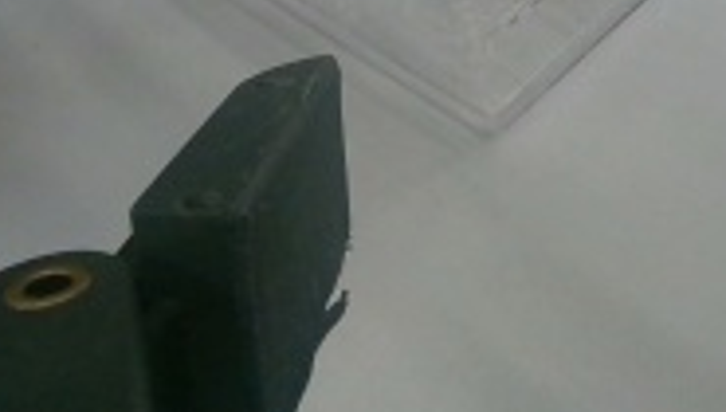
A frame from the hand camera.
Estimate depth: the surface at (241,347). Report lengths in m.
0.078 m.
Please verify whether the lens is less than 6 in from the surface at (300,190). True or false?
True.
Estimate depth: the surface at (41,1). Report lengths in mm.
289 mm.
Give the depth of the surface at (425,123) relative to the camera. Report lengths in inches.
8.9 in.
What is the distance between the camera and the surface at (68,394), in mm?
64 mm.
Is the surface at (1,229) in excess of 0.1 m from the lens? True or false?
True.
